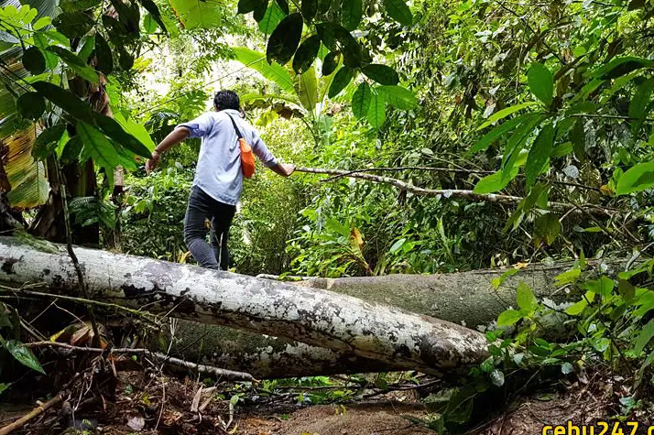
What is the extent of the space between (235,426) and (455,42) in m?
2.78

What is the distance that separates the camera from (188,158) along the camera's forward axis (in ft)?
21.6

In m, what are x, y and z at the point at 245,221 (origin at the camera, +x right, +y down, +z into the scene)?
(-1.32, 0.06, 8.17)

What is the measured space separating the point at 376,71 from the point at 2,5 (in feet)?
7.81

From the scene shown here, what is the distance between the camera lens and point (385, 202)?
5.03m

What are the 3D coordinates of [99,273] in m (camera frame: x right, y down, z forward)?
(-1.08, 0.26, 2.38)

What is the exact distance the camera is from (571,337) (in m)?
2.88

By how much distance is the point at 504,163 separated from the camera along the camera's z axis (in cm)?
102

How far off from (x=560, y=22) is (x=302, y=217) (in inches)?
197

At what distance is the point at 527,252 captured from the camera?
385 cm

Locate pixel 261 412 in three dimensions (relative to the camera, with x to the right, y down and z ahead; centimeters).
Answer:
(-36, 109, 280)

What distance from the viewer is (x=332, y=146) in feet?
18.9

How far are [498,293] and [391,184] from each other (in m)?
1.02

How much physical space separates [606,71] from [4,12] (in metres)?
1.26

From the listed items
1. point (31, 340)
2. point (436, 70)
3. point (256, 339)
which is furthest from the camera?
point (436, 70)

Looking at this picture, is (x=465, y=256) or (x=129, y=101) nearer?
(x=465, y=256)

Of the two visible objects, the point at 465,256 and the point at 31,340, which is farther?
the point at 465,256

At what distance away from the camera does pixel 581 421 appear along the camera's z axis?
1891 millimetres

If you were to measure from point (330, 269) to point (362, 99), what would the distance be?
12.7 ft

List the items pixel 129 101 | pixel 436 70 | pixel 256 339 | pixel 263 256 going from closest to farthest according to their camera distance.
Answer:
pixel 256 339, pixel 436 70, pixel 129 101, pixel 263 256

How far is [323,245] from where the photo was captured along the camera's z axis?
16.6 feet

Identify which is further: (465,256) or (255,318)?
(465,256)

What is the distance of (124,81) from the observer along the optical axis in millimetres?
4877
